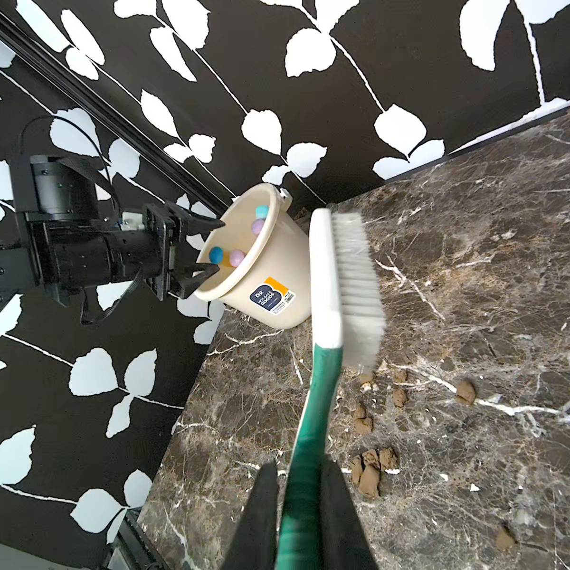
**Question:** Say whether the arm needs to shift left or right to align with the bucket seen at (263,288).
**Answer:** left

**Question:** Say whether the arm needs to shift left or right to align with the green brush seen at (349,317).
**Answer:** right

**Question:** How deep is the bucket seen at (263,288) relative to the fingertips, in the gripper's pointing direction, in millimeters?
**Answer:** 389

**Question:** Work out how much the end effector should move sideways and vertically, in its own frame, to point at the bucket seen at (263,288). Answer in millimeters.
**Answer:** left by 54, down by 130

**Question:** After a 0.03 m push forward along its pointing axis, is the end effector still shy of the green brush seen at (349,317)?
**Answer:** Yes.

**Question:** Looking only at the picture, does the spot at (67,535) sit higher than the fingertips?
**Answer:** No.

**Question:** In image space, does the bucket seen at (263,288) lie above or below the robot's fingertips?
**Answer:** Above.

